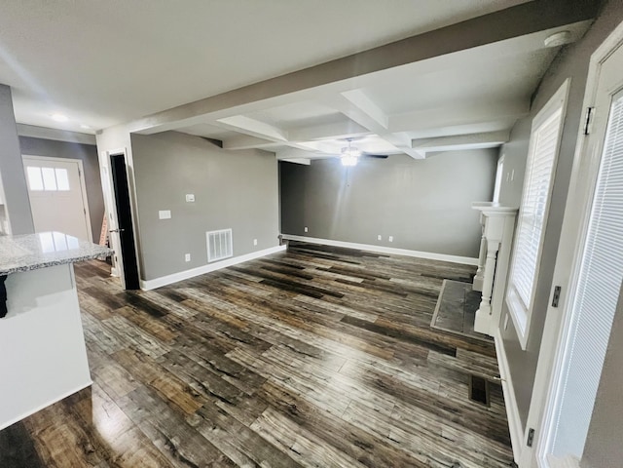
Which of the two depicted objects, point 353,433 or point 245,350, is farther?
point 245,350

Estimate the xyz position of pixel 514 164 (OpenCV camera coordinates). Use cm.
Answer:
(230, -79, 291)

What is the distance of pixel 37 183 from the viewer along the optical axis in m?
4.65

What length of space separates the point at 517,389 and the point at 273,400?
168cm

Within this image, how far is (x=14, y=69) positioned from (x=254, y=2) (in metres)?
2.09

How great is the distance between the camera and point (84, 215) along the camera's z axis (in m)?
5.31

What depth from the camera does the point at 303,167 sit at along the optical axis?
7.37 metres

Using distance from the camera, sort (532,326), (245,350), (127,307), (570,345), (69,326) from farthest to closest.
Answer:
(127,307), (245,350), (69,326), (532,326), (570,345)

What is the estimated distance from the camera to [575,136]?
1.22 m

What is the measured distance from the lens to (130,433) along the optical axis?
163cm

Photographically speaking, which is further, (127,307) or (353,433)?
(127,307)

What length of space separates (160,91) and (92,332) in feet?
8.45

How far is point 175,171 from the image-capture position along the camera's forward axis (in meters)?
4.07

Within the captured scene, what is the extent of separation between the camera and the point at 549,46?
52.0 inches

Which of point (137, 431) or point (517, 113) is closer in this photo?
point (137, 431)

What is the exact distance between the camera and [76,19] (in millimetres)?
1383

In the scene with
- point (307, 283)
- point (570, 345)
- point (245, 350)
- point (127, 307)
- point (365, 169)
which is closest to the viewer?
point (570, 345)

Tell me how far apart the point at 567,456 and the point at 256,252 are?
5.30m

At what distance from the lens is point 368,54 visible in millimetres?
1668

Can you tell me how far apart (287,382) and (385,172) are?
5.28 metres

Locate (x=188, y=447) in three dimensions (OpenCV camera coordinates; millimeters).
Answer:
(-741, 1279, 1548)

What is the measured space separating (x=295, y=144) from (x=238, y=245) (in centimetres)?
239

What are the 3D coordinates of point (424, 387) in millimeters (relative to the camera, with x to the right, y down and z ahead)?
(904, 1222, 2051)
